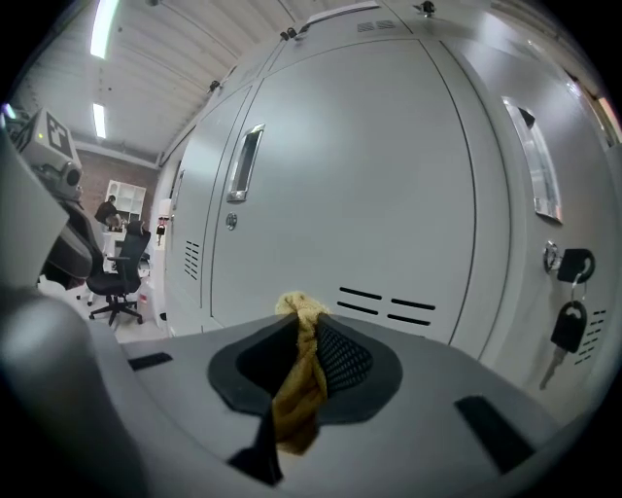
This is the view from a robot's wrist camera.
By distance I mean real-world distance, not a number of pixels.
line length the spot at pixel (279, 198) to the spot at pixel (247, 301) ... 111 mm
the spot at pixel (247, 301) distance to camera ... 145 mm
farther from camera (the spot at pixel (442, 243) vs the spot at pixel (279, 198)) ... the spot at pixel (279, 198)
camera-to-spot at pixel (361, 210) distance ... 98 mm
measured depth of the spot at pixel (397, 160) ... 87 mm
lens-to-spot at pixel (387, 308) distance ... 86 mm
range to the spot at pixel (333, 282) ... 104 mm
